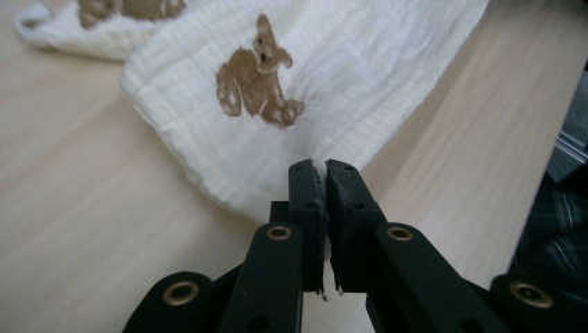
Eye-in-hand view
is the cloth at pixel (333, 83) closer than 500mm to the camera
(Y/N)
Y
is the surface at (52, 104) closer than 220mm to the camera
(Y/N)
Y
is the surface at (544, 217) closer than 100mm to the camera
(Y/N)
N
is the surface at (185, 99) closer than 110mm to the camera
(Y/N)
N
